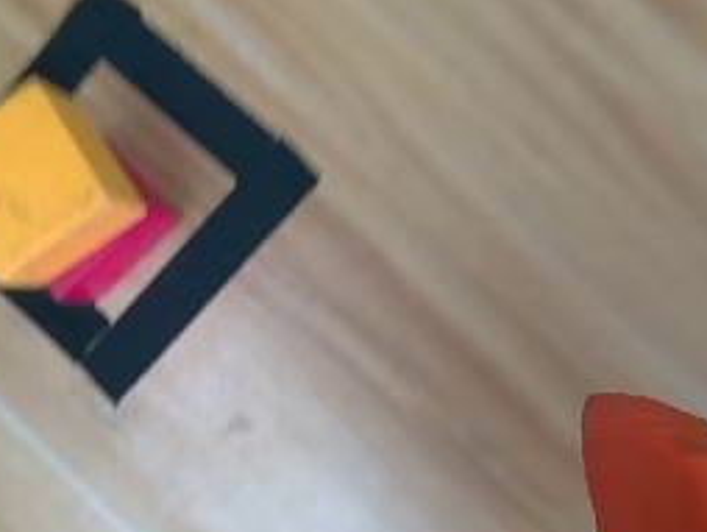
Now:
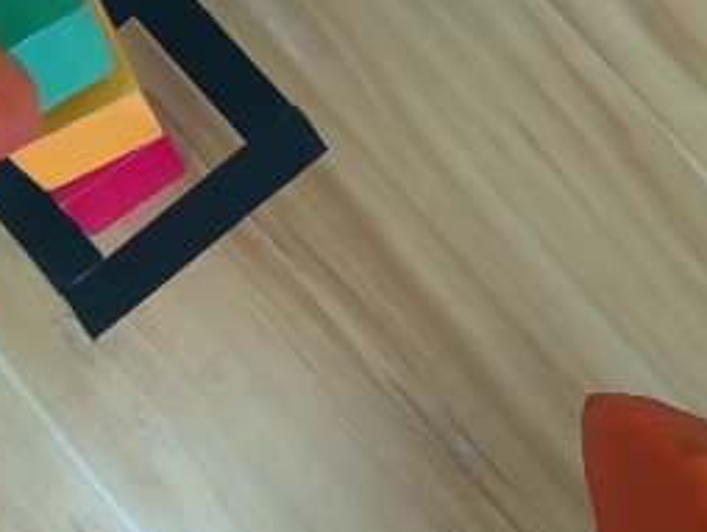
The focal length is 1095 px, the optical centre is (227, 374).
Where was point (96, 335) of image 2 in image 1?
[117, 400]
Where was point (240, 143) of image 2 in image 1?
[231, 183]
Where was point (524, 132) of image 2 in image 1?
[524, 131]
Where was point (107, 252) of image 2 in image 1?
[114, 315]
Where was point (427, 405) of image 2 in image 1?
[456, 431]
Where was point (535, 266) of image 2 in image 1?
[551, 273]
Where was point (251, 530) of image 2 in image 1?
out of view
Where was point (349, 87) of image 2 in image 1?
[334, 108]
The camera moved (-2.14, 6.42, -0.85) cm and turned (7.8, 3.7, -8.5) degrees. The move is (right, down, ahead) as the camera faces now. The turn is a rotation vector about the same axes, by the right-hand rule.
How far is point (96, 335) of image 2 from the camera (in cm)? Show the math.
Same point in image 1: (117, 400)
Lens distortion: small
With the camera's turn undone = (117, 400) rotated by (-7.8, -3.7, 8.5) degrees = (30, 529)
Shift in y = 529 - 335 = 194 px
Pixels from centre = 529 - 374 = 155 px
Depth = (focal length * move down - pixels from centre * move ahead) / shift = (1095 * 6.42 - 155 * (-0.85)) / 194 = (7029.9 - (-131.75)) / 194 = 7161.65 / 194 = 36.9 cm
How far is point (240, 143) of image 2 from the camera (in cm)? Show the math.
Same point in image 1: (231, 183)
Lens distortion: small
With the camera's turn undone = (231, 183) rotated by (-7.8, -3.7, 8.5) degrees = (178, 331)
Shift in y = 331 - 143 = 188 px
Pixels from centre = 331 - 374 = -43 px
Depth = (focal length * move down - pixels from centre * move ahead) / shift = (1095 * 6.42 - (-43) * (-0.85)) / 188 = (7029.9 - 36.55) / 188 = 6993.35 / 188 = 37.2 cm
